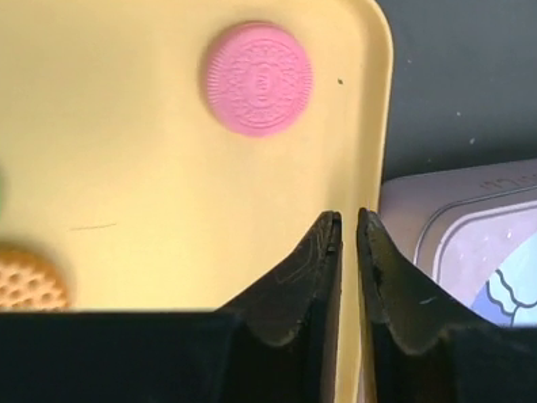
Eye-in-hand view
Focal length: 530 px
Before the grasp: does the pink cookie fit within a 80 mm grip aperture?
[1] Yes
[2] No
1
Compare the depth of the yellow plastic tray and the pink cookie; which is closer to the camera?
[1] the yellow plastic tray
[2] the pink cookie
1
